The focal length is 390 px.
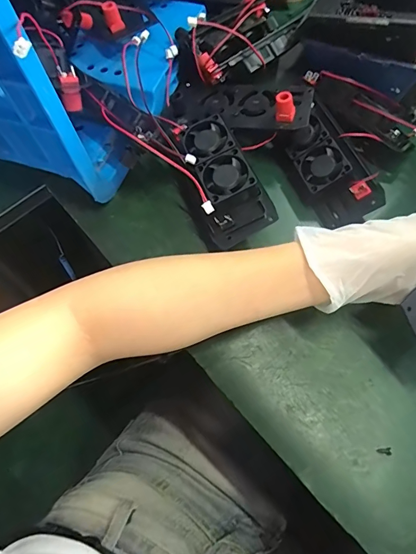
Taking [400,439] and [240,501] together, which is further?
[240,501]

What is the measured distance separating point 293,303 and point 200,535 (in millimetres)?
238

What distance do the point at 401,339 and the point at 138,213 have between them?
0.242m

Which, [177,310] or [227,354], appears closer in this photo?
[177,310]

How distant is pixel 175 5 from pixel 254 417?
1.421 feet

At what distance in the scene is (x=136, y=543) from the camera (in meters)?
0.350

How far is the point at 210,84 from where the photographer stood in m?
0.388

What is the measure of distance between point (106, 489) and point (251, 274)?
27.5 centimetres

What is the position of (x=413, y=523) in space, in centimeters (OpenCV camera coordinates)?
(13.2, 15.6, 25.8)

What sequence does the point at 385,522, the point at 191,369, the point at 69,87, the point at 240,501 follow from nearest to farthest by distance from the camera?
the point at 385,522 < the point at 69,87 < the point at 240,501 < the point at 191,369

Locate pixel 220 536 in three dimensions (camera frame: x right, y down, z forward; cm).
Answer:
(1.2, 23.1, 37.5)

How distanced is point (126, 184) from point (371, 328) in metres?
0.247

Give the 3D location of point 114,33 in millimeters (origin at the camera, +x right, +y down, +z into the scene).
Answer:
(-93, -242, 373)

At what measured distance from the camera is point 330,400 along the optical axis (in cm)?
28.8

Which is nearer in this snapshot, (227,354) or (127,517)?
(227,354)

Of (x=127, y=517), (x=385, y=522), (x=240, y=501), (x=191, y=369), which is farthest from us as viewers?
(x=191, y=369)

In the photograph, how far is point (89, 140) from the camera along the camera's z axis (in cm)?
33.8

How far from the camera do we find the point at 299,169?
346 mm

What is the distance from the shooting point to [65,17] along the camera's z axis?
0.358 metres

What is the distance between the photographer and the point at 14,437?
950 millimetres

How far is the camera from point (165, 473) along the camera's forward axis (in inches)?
16.61

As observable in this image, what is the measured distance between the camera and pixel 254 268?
0.261 metres

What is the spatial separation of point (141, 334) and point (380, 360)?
0.181 m
